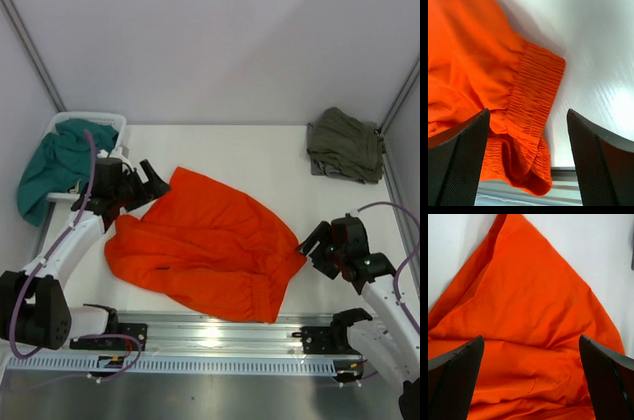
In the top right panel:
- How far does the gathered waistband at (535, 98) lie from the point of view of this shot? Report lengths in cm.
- about 20.1 cm
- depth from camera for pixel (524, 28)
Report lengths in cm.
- about 21.2 cm
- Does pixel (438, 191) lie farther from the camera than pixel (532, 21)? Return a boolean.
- false
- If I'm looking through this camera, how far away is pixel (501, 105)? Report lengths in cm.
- about 20.7 cm
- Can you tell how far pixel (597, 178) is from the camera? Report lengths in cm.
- about 8.7 cm
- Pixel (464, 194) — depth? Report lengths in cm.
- about 9.5 cm
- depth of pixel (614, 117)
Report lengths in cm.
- about 21.0 cm
